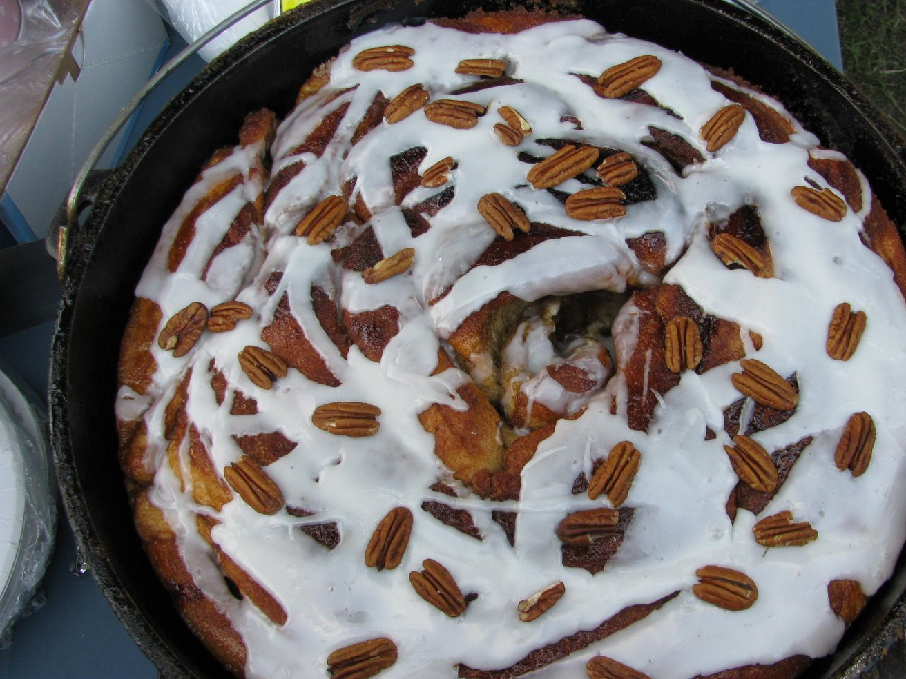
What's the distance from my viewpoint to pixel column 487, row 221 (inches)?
19.1in
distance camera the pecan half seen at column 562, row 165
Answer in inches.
19.2in
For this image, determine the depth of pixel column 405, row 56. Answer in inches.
20.5in
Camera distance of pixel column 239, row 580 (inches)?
18.4in
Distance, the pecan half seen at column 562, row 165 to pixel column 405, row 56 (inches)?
3.6in
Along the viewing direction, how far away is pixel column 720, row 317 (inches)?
18.8in
